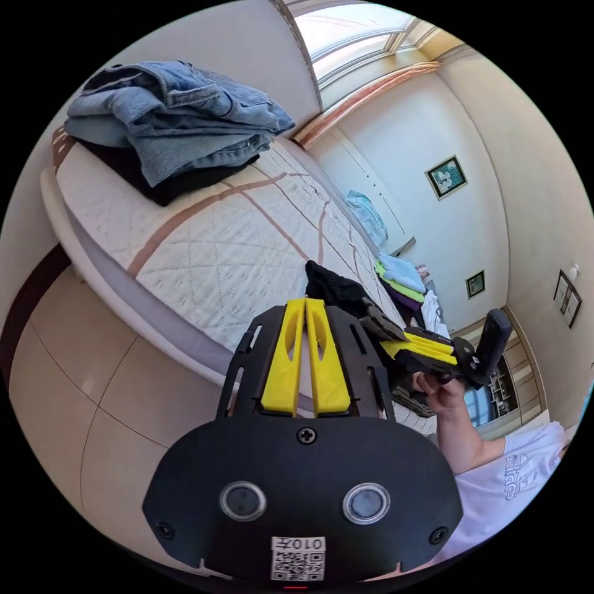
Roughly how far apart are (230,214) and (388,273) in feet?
3.322

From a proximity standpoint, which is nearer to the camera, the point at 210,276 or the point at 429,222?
the point at 210,276

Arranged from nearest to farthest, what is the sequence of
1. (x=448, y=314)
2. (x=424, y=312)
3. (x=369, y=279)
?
(x=369, y=279), (x=424, y=312), (x=448, y=314)

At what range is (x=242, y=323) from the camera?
0.212 m

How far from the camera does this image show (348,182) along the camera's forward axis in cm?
209.9

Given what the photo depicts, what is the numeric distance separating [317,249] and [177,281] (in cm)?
31.4

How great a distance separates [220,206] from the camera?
215 mm

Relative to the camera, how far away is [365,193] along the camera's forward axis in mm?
2164

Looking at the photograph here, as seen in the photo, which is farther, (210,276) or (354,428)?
(210,276)

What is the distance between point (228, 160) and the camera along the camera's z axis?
0.221 meters

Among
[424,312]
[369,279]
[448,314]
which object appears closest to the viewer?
[369,279]

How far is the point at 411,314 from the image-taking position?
1.121 metres

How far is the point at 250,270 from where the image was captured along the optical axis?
0.222 metres

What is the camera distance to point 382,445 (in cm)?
4.1

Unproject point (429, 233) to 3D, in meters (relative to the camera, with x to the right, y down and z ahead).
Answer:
(2.294, -1.234, 2.377)

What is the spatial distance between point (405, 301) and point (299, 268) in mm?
1041

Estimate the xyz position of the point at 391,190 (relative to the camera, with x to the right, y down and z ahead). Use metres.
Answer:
(1.407, -1.708, 2.067)

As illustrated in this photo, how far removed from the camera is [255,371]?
0.241 feet

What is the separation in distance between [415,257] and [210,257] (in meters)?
3.496

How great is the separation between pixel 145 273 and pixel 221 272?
0.091 m

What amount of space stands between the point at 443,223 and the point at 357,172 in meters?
1.763

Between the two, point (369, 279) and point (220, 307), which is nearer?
point (220, 307)

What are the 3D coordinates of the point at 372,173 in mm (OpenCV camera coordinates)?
(1076, -1881, 1946)
